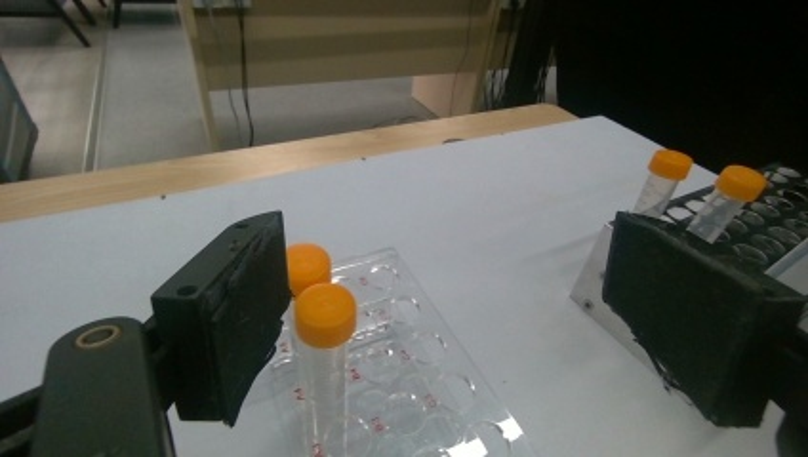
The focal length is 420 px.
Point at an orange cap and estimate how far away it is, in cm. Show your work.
Position in the image: (324, 303)
Opposite edges: (324, 284), (324, 347)
Span in pixels = 347 - 284 = 63 px
True span ≈ 2.1 cm
Distance from the camera = focal length · true span / span in pixels = 420 · 2.1 / 63 = 14.0 cm
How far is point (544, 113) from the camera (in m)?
0.67
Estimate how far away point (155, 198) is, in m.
0.37
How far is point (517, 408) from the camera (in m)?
0.25
